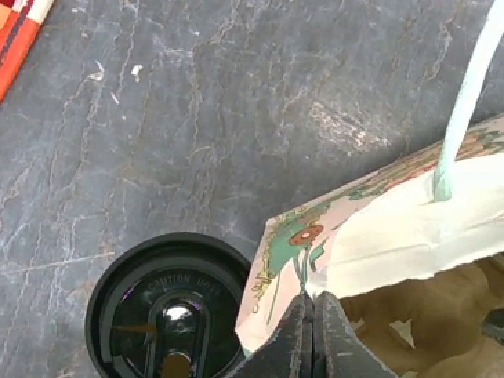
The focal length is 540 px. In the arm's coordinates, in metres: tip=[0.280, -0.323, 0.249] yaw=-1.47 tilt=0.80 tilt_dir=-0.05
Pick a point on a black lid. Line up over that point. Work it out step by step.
Black lid: pixel (163, 306)
Going straight down, the gripper lands at: (266, 231)
Offset right in the image ≈ -0.056 m
Offset up in the image ≈ -0.025 m
Image right, in the arm's axes = (cos(yaw), sin(yaw)) = (cos(-1.47), sin(-1.47)) = (0.101, -0.995)
Image up, in the arm's axes = (-sin(yaw), cos(yaw)) = (0.995, 0.101)
Move = offset right · image right + offset up · image up = -0.056 · (0.101, -0.995) + (-0.025) · (0.995, 0.101) = (-0.031, 0.053) m
Goal = tip + move = (0.280, -0.323) + (-0.031, 0.053) = (0.249, -0.270) m
Length of the move = √((-0.031)² + 0.053²) = 0.061 m
Lined up already (within 0.02 m)? 0.061 ≥ 0.02, so no
